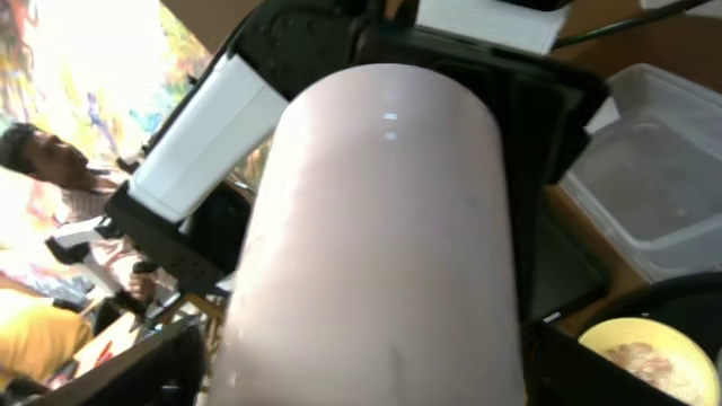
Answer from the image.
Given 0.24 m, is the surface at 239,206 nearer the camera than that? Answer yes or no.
no
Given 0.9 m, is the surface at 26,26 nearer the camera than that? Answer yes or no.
no
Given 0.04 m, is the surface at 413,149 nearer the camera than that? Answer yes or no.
no
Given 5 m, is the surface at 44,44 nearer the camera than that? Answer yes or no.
yes
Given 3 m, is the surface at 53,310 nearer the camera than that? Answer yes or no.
yes
